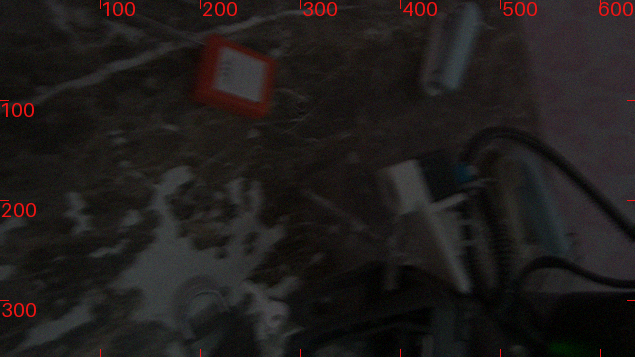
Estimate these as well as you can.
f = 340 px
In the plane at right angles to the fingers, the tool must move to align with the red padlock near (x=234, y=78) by 3.0 in to the left and 0.9 in up.
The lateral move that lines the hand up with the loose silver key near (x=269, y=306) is 2.4 in to the left.
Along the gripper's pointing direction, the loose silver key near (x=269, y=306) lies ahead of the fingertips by 4.0 in.
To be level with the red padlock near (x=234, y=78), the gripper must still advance 5.9 in.
